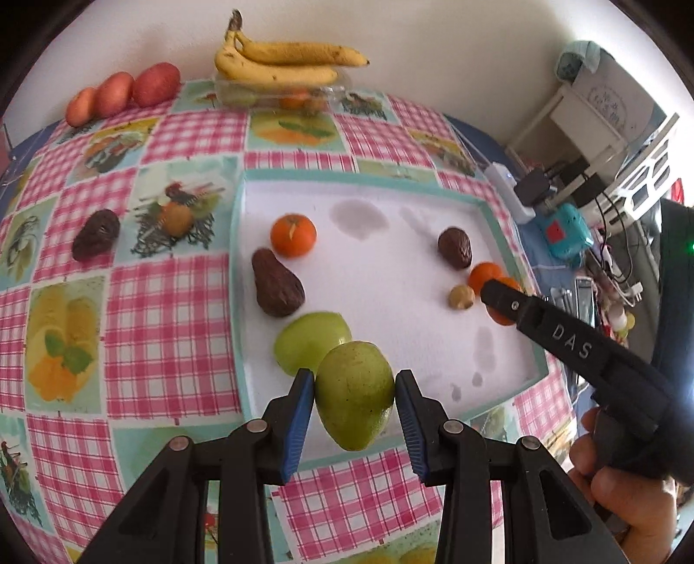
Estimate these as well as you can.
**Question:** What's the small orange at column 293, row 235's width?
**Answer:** 3.6 cm.

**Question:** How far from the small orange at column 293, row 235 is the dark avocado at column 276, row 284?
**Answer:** 4.0 cm.

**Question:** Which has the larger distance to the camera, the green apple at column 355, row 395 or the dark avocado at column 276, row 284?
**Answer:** The dark avocado.

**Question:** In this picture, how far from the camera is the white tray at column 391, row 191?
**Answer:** 26.2 cm.

